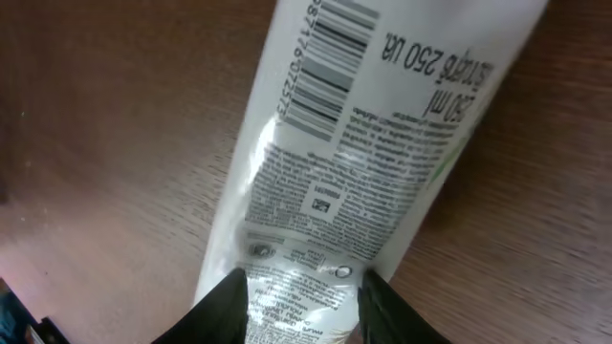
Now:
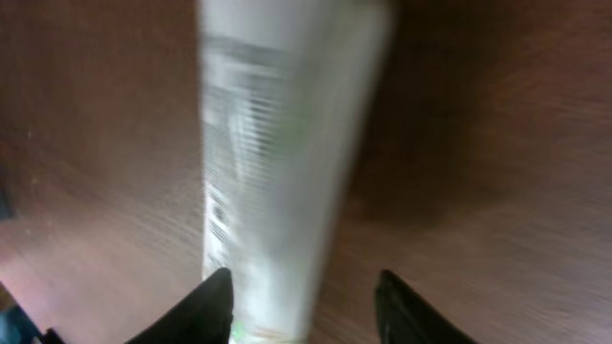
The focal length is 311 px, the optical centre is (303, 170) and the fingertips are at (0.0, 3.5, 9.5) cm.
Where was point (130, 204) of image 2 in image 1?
[132, 193]
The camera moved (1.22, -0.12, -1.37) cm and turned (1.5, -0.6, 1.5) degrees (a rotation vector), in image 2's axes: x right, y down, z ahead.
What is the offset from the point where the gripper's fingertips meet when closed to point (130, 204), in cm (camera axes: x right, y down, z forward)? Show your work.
In image 1: (132, 193)
Lens distortion: small
Without the rotation = (132, 193) rotated by (-1.5, 0.6, -1.5) degrees = (137, 205)
Parallax in x = 137 − 130 = 7 px, too small to triangulate
Estimated depth ≈ 22.6 cm
Right of the camera = (x − centre x) × depth ÷ focal length = (130 − 303) × 22.6 ÷ 311 = -12.6 cm
Down from the camera = (y − centre y) × depth ÷ focal length = (204 − 170) × 22.6 ÷ 311 = 2.5 cm
From the fingertips = (right, down, depth) − fingertips = (-12.6, 2.5, 22.6) − (0.0, 3.5, 9.5) = (-12.6, -1.0, 13.1) cm
Would closing now pinch that exact spot? no
